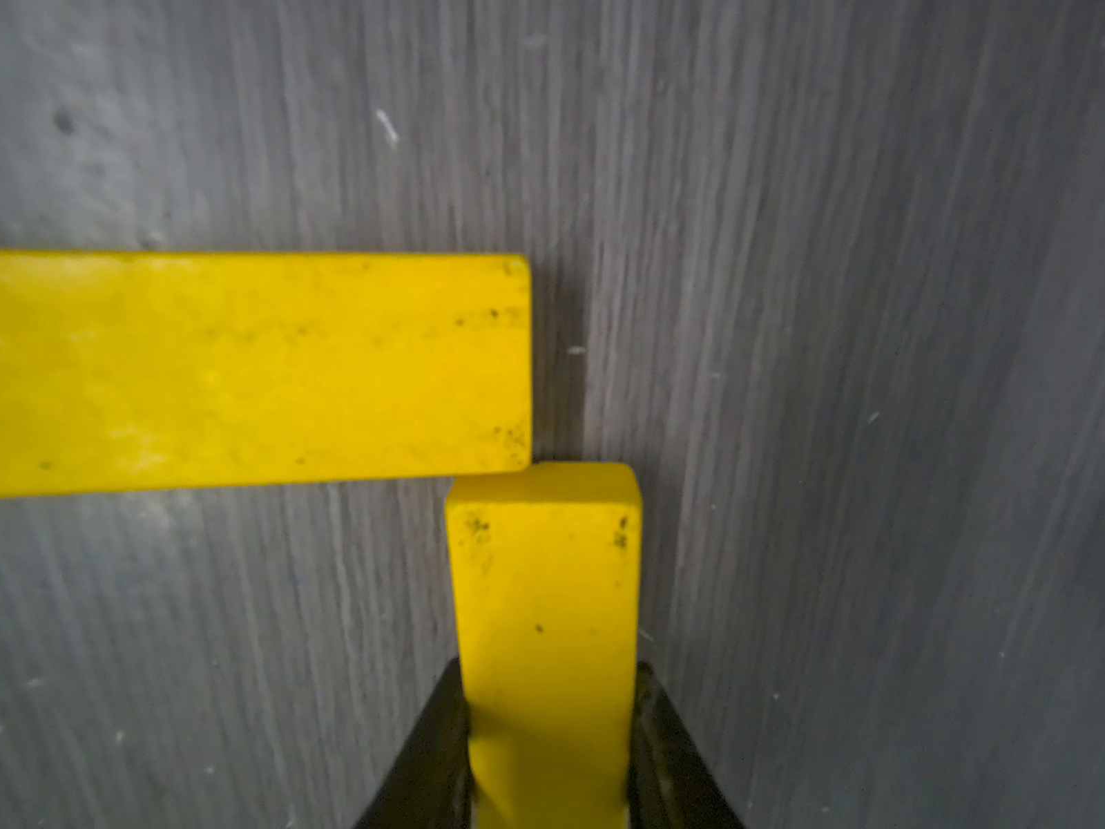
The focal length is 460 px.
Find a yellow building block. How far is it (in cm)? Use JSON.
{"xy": [546, 525], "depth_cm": 6.9}
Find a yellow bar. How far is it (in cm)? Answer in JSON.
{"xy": [118, 369], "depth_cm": 5.7}
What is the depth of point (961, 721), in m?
0.12
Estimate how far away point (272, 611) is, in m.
0.08
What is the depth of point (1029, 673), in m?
0.12
